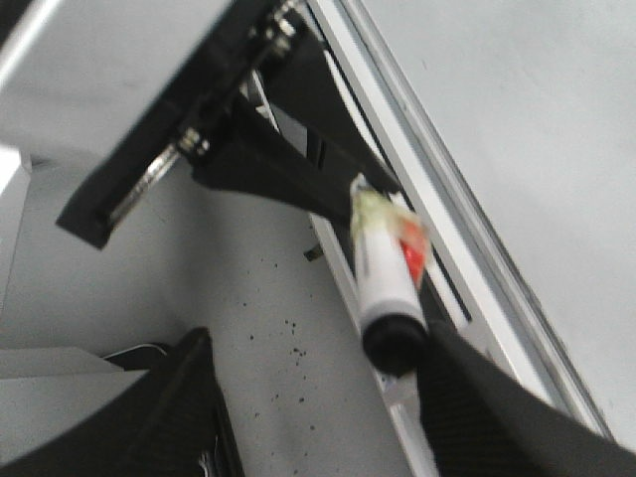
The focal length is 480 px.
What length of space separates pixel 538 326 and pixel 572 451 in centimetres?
21.7

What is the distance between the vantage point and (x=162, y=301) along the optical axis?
44.87 inches

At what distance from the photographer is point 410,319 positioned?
0.380 ft

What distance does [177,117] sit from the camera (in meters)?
0.16

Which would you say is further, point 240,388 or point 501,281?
point 240,388

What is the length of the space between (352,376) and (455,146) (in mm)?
859

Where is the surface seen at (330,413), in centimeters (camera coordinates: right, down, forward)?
(1.8, 38.9, 102.4)

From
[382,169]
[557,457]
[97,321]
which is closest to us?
[557,457]

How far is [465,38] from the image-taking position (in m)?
0.26

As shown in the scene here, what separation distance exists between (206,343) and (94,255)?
1.21 metres

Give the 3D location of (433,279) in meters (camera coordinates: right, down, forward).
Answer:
(0.088, 0.041, 0.383)

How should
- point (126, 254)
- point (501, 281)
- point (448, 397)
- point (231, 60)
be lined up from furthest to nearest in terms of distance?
1. point (126, 254)
2. point (501, 281)
3. point (231, 60)
4. point (448, 397)

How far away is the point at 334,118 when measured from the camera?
6.81 inches

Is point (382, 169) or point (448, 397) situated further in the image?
point (382, 169)

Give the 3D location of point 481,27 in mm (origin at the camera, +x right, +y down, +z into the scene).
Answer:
(78, -99, 241)

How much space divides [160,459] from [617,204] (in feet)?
0.62

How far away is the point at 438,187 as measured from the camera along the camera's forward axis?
13.64 inches

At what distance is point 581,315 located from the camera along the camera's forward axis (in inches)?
9.16

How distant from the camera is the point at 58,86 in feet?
0.27

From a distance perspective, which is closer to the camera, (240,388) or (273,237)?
(240,388)

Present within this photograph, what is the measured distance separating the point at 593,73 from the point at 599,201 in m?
0.05

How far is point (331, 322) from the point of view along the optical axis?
1133mm

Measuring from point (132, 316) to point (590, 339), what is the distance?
1.06 metres
